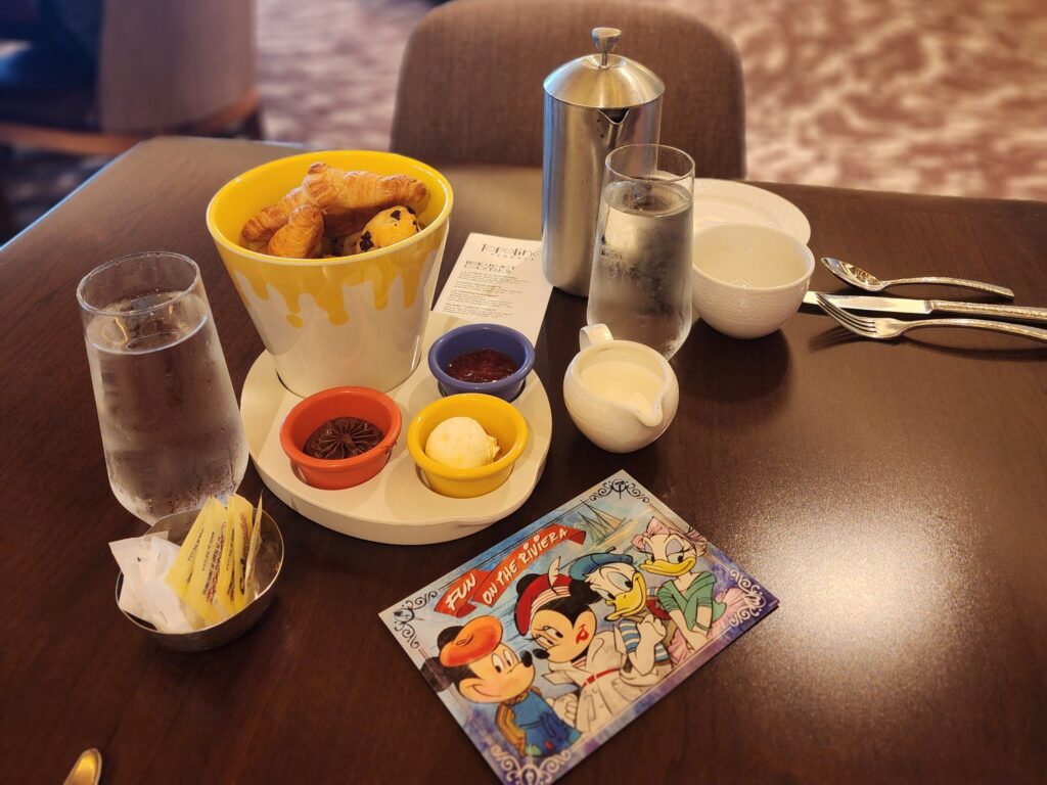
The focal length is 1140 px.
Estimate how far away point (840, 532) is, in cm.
68.1
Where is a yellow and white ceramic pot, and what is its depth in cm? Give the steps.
Location: (335, 291)
Edge pixels: (249, 172), (408, 375)
Size in pixels = √((408 − 249)² + (375 − 172)²) = 258 px
True size ≈ 16.0 cm
Distance = focal length × true size / size in pixels = 1140 × 16.0 / 258 = 70.7 cm
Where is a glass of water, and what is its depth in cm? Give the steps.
Location: (161, 384)
Edge pixels: (133, 255), (185, 508)
Size in pixels = √((185 − 133)² + (508 − 255)²) = 258 px
True size ≈ 14.5 cm
Distance = focal length × true size / size in pixels = 1140 × 14.5 / 258 = 64.1 cm
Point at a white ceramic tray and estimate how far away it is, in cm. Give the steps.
Location: (399, 478)
Edge pixels: (248, 445), (537, 478)
Size in pixels = √((537 − 248)² + (478 − 445)²) = 291 px
True size ≈ 17.2 cm
Distance = focal length × true size / size in pixels = 1140 × 17.2 / 291 = 67.4 cm
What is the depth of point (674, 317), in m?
0.777
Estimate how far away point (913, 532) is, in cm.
68.2
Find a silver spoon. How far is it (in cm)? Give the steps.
Location: (880, 286)
Edge pixels: (822, 263), (1012, 292)
Size in pixels = √((1012 − 822)² + (292 − 263)²) = 192 px
True size ≈ 14.7 cm
Distance = focal length × true size / size in pixels = 1140 × 14.7 / 192 = 87.3 cm
